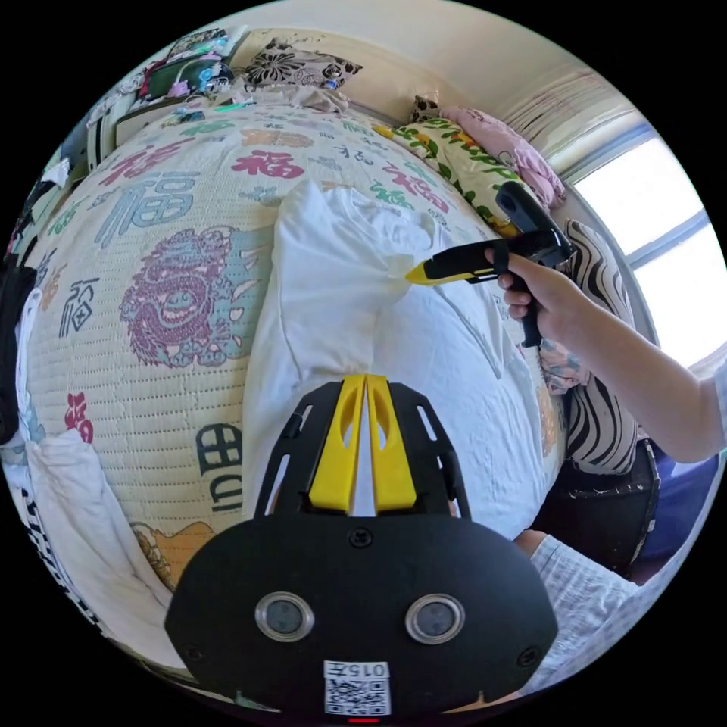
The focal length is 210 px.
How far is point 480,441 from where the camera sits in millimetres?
233

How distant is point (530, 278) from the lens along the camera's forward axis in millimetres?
133

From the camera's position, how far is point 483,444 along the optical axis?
0.235m

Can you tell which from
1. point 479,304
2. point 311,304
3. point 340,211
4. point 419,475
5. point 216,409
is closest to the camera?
point 419,475

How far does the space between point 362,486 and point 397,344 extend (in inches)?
5.36

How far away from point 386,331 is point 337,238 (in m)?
0.124

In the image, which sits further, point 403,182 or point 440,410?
point 403,182

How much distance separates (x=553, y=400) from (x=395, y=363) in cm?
52.7

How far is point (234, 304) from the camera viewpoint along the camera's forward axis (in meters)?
0.148

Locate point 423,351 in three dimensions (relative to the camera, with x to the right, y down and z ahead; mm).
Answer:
(62, -22, 224)

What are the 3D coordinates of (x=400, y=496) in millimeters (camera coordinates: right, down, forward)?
(11, 40, 61)

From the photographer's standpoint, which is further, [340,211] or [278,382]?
[340,211]

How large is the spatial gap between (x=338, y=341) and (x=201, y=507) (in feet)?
0.548

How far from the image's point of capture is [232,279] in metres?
0.151

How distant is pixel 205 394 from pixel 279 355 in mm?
62

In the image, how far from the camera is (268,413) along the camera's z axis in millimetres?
141

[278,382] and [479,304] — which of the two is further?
[479,304]

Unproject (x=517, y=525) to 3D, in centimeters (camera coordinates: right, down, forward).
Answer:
(25.2, 25.7, 24.4)

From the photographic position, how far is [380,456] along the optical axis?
7.5cm

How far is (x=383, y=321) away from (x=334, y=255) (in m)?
0.090

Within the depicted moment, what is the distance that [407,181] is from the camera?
38.2 cm

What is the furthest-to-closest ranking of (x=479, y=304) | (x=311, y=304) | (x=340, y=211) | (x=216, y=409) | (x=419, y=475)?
(x=479, y=304) > (x=340, y=211) > (x=311, y=304) > (x=216, y=409) > (x=419, y=475)

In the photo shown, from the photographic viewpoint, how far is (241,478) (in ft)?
0.391
